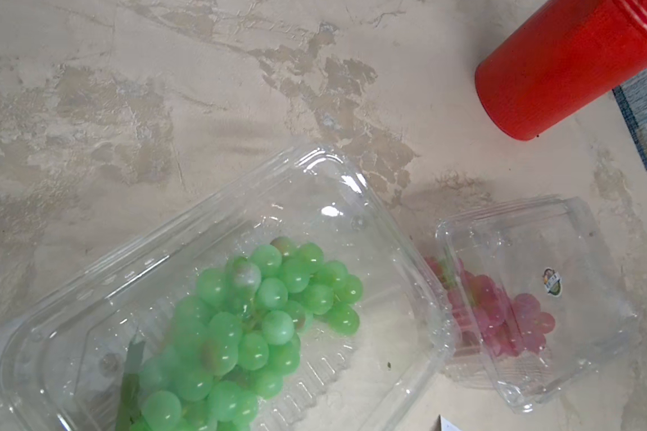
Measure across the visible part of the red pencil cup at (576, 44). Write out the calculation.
Real span ~ 10.0 cm
Edge pixels: (544, 4), (611, 89)
Apparent span = sqrt((611 - 544)**2 + (89 - 4)**2) = 108 px
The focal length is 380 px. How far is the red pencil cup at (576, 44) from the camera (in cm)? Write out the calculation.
Depth = focal length * real span / apparent span = 380 * 10.0 / 108 = 35.2 cm
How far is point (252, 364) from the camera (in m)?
0.198
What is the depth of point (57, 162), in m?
0.234
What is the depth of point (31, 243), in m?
0.216
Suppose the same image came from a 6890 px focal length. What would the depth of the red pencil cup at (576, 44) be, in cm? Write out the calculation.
Depth = focal length * real span / apparent span = 6890 * 10.0 / 108 = 638.0 cm
